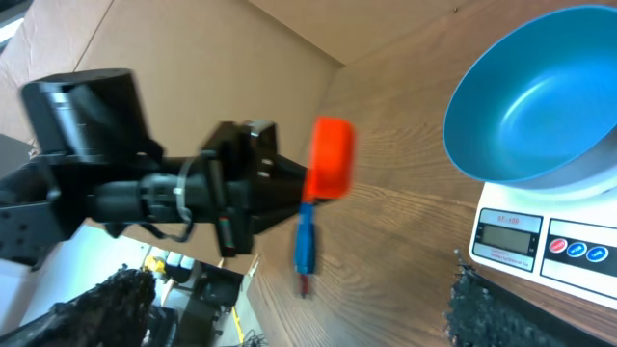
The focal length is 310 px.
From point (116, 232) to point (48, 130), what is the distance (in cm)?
9.7

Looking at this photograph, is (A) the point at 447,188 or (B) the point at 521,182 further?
(A) the point at 447,188

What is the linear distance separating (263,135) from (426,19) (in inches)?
21.22

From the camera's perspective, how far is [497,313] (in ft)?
0.24

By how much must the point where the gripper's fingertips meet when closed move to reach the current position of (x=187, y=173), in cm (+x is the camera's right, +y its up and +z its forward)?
(-9.0, 3.4, 14.4)

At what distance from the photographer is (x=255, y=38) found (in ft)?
2.98

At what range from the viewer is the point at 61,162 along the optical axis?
8.93 inches

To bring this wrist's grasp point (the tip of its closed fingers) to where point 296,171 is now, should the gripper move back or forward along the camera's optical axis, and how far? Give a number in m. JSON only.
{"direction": "forward", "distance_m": 0.165}

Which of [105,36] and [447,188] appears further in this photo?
[105,36]

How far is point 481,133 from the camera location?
357 mm

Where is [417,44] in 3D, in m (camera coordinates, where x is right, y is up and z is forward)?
(0.239, 0.271, 0.664)

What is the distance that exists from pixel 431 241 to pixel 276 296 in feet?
1.58

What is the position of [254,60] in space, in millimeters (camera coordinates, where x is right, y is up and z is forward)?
(-149, 329, 918)

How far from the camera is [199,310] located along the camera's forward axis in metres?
2.78

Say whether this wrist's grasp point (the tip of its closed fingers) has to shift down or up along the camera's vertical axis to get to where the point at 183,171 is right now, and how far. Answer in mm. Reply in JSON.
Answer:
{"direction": "up", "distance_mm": 36}

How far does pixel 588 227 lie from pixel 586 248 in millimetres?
17

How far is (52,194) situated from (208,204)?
114 millimetres

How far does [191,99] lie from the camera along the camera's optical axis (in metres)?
0.86

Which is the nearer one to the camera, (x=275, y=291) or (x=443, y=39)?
(x=443, y=39)

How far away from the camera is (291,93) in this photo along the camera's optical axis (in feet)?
3.26

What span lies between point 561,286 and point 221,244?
0.30 metres

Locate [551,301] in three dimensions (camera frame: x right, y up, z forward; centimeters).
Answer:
(22.7, -11.9, 28.6)

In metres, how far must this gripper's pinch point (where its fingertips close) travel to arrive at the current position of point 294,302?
0.66

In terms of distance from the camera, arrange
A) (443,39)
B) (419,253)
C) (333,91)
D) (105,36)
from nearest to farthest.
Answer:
(419,253) < (443,39) < (105,36) < (333,91)

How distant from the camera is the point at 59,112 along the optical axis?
20.7 centimetres

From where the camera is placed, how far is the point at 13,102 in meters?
0.70

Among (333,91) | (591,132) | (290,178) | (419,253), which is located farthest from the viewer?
(333,91)
